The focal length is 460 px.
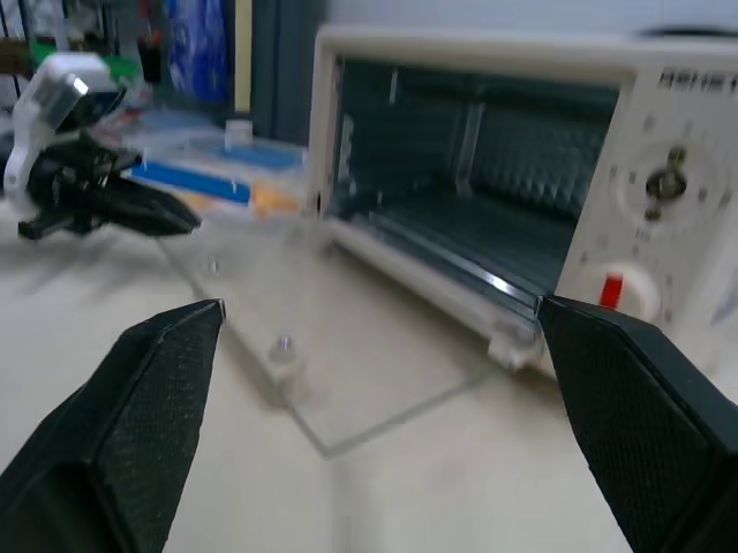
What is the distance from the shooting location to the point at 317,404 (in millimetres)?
251

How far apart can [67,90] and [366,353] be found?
0.276 meters

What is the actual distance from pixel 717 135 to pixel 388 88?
28.8cm

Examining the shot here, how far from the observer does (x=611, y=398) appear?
0.074m

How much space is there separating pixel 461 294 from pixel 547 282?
0.072 metres

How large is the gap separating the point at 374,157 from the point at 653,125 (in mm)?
270

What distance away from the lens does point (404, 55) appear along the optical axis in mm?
322

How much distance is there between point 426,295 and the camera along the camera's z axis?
0.329 metres

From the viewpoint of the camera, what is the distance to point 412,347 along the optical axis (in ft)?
1.015

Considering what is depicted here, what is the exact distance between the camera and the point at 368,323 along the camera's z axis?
1.099 ft

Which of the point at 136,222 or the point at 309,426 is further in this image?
the point at 136,222

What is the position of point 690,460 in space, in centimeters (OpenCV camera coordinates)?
(4.2, 2.4, 5.8)

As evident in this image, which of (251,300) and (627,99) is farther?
(251,300)

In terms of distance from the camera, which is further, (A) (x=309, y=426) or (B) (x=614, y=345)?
(A) (x=309, y=426)

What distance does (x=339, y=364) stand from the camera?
0.934 feet

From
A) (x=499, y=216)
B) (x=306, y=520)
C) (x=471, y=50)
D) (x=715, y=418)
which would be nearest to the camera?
(x=715, y=418)

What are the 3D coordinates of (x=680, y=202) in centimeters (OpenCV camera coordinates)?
(14.5, -3.3, 20.5)

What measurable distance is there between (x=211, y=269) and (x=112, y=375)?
1.096 ft

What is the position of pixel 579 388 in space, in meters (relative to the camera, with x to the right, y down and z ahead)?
(0.041, 0.021, 0.085)

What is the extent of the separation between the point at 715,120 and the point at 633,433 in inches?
7.25

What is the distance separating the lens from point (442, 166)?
0.520 meters

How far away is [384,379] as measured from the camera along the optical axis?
27.6 centimetres

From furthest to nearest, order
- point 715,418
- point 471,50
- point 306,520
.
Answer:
point 471,50, point 306,520, point 715,418
